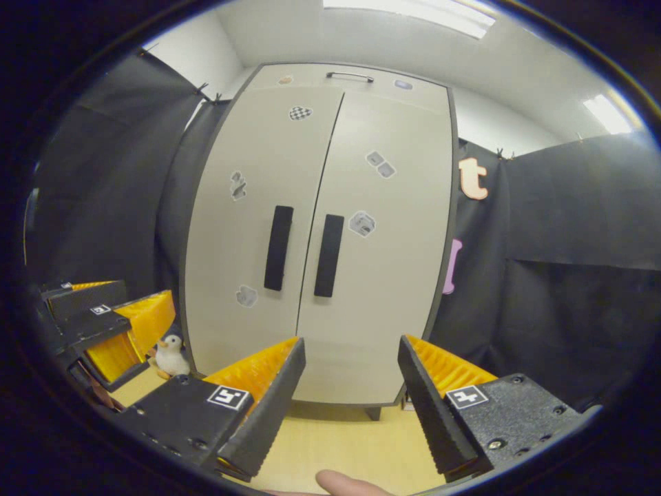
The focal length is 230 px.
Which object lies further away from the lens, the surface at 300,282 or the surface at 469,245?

The surface at 469,245

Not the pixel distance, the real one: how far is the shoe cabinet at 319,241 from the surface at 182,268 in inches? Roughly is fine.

Approx. 10 inches

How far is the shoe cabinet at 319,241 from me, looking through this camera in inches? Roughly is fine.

Approx. 13 inches

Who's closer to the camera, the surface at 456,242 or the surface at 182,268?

The surface at 182,268

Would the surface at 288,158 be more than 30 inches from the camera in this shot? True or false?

False

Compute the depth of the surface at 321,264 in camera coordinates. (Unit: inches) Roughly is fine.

Approx. 13 inches

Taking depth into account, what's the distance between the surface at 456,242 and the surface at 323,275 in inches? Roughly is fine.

Approx. 35 inches

